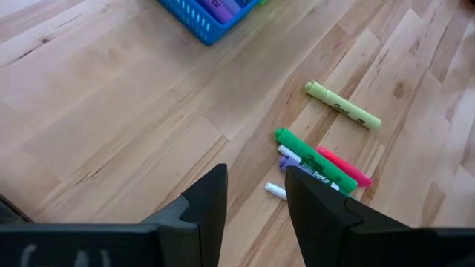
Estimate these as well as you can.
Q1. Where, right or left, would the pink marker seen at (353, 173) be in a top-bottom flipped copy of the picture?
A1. right

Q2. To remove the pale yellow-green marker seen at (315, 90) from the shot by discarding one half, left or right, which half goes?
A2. right

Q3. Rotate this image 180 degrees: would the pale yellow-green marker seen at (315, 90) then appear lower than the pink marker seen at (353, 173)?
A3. yes

